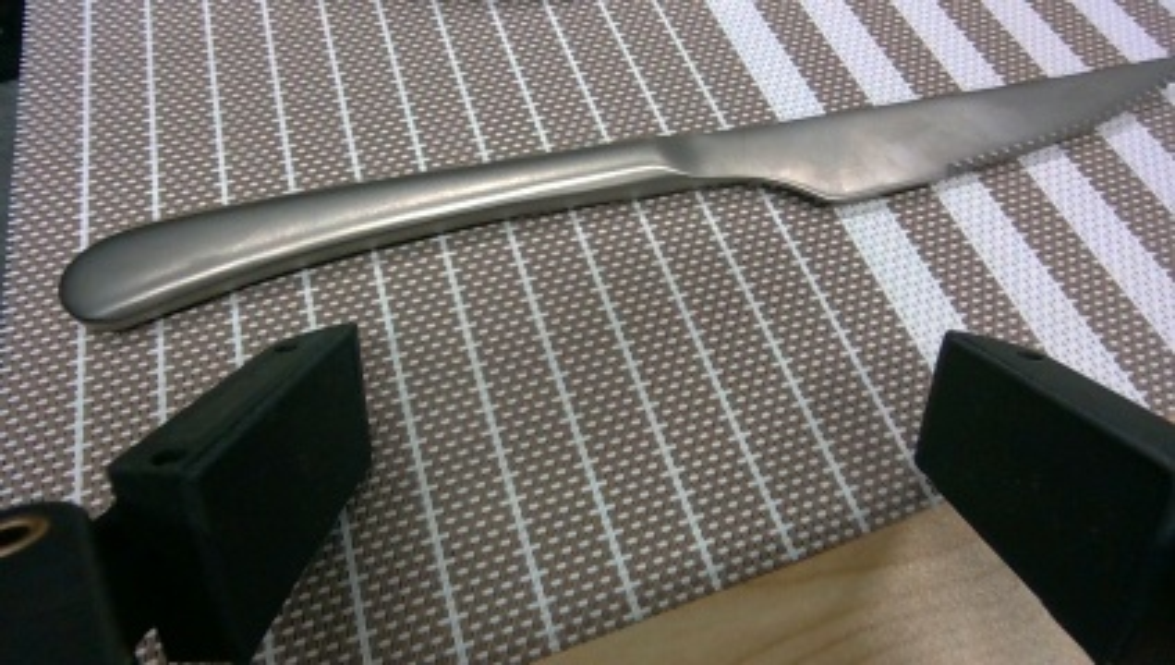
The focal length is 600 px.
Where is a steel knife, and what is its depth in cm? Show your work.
Location: (583, 189)
Opposite edges: (58, 287), (1133, 100)
Size in pixels = √((1133 − 58)² + (287 − 100)²) = 1091 px
Actual size ≈ 21.7 cm
Depth = focal length × actual size ÷ size in pixels = 600 × 21.7 ÷ 1091 = 11.9 cm
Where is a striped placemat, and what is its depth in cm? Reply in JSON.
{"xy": [555, 417], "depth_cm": 10.2}
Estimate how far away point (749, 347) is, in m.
0.108
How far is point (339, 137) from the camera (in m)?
0.126
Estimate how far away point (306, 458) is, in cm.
7.2
